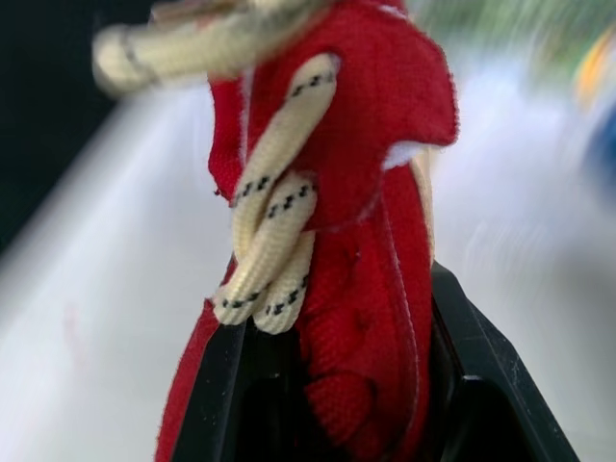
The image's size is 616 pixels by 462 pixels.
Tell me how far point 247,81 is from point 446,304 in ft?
0.164

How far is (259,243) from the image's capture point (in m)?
0.058

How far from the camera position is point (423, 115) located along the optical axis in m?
0.060

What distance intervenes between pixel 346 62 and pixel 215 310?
0.045m

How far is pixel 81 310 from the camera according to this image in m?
0.268

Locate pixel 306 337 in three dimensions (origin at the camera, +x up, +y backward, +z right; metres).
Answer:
(-0.018, -0.063, -0.001)

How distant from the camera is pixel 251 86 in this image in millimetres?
58

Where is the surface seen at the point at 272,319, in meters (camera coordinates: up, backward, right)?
(-0.014, -0.062, -0.006)

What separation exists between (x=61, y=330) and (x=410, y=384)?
27.8 cm

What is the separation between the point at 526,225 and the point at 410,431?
0.960ft

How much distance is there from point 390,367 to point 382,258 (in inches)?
0.68

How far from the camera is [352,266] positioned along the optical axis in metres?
0.061

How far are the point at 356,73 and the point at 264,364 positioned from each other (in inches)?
1.81

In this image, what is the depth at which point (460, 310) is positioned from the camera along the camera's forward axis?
0.217 feet

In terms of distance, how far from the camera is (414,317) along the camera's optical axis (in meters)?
0.062

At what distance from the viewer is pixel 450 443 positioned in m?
0.060

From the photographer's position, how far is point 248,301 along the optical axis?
0.061 metres

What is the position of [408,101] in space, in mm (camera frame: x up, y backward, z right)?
(20, -58, 15)
